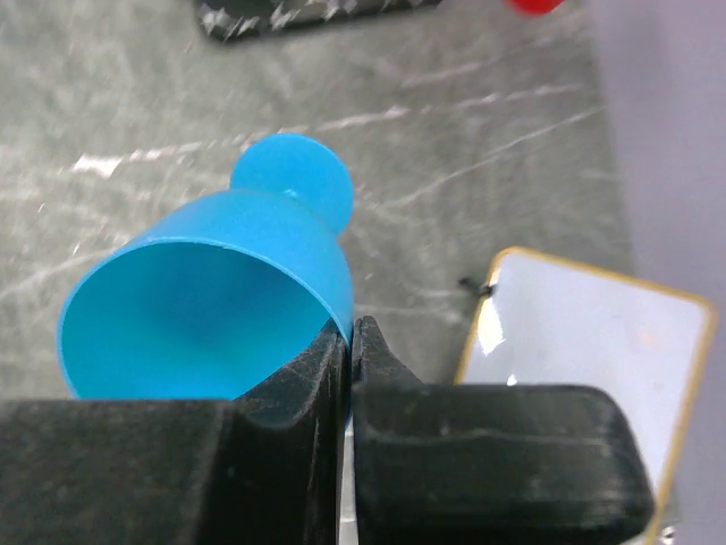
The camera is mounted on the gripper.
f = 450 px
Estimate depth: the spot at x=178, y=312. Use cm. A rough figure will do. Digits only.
17
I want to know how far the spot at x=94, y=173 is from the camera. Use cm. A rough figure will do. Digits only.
40
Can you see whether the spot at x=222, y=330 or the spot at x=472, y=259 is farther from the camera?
spot at x=472, y=259
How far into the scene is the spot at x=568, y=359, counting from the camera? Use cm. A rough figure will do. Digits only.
45
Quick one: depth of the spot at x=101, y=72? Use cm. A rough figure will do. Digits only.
40
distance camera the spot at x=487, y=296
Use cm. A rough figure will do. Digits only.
47
